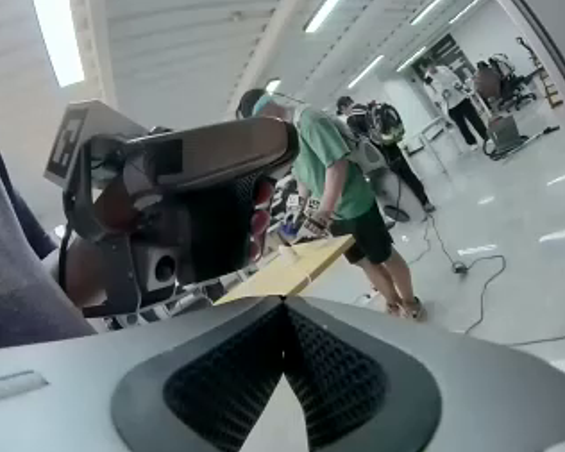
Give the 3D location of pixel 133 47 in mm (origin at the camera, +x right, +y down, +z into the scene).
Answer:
(-1330, -1486, 1822)

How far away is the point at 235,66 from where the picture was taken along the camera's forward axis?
295.6cm

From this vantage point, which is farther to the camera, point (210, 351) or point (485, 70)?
point (485, 70)

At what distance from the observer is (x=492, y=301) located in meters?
1.238

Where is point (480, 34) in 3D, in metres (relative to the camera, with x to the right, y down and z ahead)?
(3.625, -3.212, 3.371)

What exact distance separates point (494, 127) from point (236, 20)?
3171 mm

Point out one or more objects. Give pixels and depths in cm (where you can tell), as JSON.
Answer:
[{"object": "table", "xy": [285, 274], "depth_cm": 130.5}, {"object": "floor", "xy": [553, 233]}]

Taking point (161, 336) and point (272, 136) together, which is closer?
point (161, 336)

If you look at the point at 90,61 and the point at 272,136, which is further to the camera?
the point at 90,61

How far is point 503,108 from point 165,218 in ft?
18.874

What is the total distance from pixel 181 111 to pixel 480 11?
5357 mm

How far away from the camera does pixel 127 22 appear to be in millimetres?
1544

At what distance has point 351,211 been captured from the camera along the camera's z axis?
1.267 meters

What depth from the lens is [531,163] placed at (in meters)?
1.970

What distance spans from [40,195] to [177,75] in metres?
2.375

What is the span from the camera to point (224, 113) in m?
3.922

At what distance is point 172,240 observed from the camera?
17.8 centimetres

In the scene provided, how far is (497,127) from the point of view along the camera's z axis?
2.503 meters
